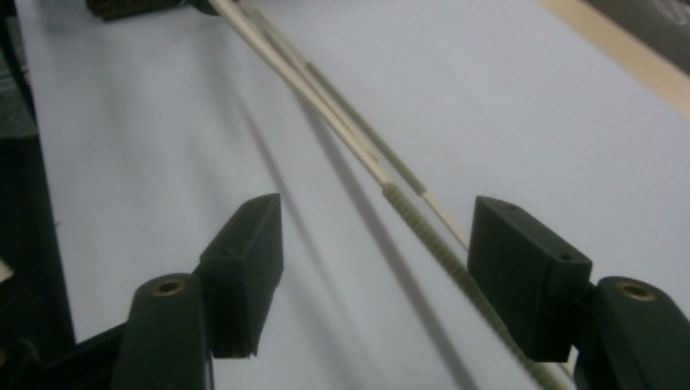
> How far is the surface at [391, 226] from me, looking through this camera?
around 25 cm
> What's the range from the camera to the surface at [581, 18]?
around 42 cm
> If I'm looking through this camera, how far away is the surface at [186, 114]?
around 29 cm
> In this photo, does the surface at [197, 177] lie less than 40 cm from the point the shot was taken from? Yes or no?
yes
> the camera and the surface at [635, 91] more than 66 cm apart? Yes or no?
no
